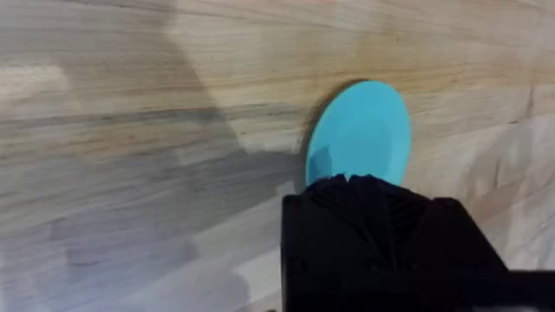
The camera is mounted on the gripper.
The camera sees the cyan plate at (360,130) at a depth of 23.6 cm.
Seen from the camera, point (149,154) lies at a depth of 15.7 cm.
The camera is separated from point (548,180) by 56.8 cm.
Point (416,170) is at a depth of 30.4 cm.
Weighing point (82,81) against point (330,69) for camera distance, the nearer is point (82,81).
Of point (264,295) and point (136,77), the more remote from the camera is point (264,295).
